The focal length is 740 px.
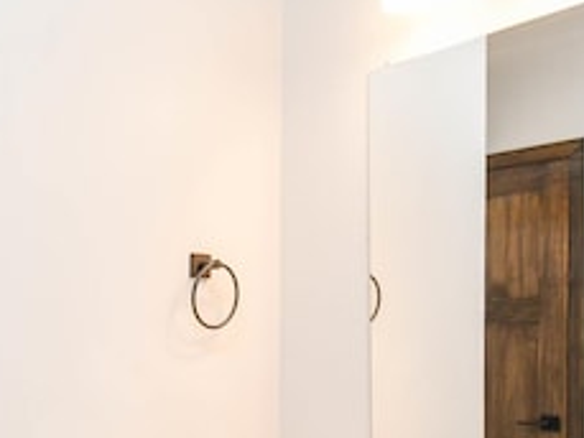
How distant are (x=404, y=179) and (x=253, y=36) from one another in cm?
49

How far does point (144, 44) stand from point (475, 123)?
0.68 m

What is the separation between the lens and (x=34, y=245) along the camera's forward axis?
1.34 m

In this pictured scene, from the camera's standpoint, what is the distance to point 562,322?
1.49 metres

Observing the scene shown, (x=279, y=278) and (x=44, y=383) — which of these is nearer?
(x=44, y=383)

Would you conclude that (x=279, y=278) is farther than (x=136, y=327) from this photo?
Yes

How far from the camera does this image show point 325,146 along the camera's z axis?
181 cm

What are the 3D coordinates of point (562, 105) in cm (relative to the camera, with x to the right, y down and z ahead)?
(46, -19, 154)

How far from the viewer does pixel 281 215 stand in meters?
1.86

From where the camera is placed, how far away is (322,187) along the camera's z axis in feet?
5.91

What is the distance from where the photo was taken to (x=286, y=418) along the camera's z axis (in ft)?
5.86

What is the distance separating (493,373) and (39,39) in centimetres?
109

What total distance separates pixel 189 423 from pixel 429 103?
828 millimetres

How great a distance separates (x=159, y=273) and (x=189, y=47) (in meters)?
0.50

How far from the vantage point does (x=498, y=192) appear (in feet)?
5.23

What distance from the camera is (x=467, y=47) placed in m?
1.65

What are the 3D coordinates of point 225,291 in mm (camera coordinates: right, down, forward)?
(-155, 167, 1699)

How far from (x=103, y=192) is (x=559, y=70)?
855mm

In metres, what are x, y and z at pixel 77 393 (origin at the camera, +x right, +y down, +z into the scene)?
(-0.41, 0.34, 1.37)

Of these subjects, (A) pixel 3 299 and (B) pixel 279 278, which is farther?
(B) pixel 279 278

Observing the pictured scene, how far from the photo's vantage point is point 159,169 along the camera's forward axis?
158 centimetres
